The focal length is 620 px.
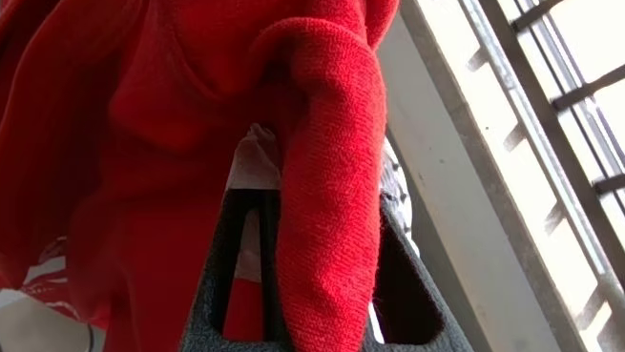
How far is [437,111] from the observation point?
1.00 m

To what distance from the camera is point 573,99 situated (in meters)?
0.92

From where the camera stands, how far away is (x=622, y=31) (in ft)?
2.78

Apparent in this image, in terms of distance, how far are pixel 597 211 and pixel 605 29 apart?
0.815 feet

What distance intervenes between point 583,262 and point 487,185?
16.7cm

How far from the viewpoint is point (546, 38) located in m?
0.92

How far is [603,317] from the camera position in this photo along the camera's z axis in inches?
35.31

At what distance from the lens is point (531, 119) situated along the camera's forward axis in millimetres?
952

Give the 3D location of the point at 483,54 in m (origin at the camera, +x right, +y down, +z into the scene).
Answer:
(0.256, -0.184, 0.970)

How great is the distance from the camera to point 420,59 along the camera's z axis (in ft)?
3.26

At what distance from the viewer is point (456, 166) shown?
1003 mm

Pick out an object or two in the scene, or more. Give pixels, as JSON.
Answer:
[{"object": "garment", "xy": [205, 20]}]

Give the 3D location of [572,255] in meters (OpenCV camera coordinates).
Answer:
(0.362, 0.111, 0.912)

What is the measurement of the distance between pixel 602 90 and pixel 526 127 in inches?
4.36

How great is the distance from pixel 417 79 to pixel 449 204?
0.693 feet
